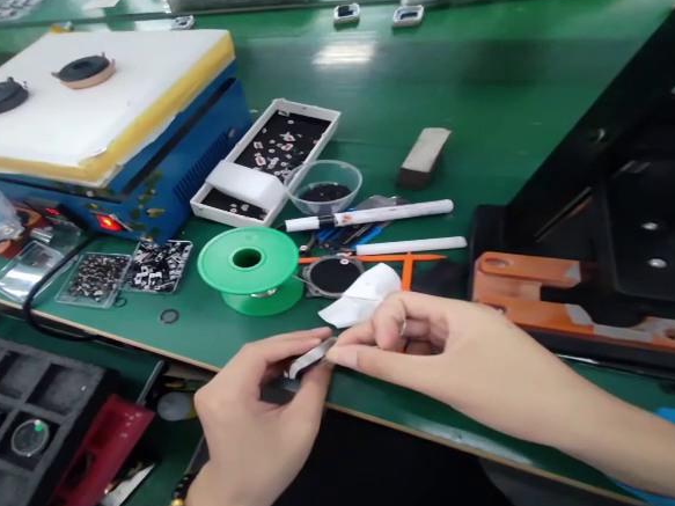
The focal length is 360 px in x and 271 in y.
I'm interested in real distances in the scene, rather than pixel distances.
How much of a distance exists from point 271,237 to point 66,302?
0.223m

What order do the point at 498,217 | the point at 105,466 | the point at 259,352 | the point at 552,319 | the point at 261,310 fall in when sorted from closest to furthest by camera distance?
the point at 259,352
the point at 552,319
the point at 261,310
the point at 498,217
the point at 105,466

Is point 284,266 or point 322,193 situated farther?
point 322,193

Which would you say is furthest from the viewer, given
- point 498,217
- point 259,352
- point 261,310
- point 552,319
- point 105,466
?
point 105,466

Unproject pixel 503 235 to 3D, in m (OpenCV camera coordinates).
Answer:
(0.125, -0.017, 0.325)

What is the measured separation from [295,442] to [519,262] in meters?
0.222

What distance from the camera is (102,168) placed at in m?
0.219

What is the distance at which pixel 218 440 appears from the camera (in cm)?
19.7

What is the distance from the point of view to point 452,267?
0.312 m

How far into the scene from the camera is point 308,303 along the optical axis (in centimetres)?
30.3

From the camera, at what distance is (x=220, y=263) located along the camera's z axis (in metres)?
0.248

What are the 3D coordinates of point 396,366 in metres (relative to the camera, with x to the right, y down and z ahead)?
(0.030, 0.080, 0.197)

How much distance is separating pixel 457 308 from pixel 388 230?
0.149 m

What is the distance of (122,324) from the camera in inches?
11.27

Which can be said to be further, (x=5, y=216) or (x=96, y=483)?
(x=96, y=483)

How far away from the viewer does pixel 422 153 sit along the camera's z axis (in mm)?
359

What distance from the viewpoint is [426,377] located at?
0.191 metres

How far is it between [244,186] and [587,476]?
342mm

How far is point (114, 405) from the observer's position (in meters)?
0.421

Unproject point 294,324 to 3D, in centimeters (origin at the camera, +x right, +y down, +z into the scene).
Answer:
(-3.6, 7.8, 29.4)

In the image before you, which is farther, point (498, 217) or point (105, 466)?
point (105, 466)

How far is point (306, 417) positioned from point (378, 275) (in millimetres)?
144

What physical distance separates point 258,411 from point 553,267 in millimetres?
240
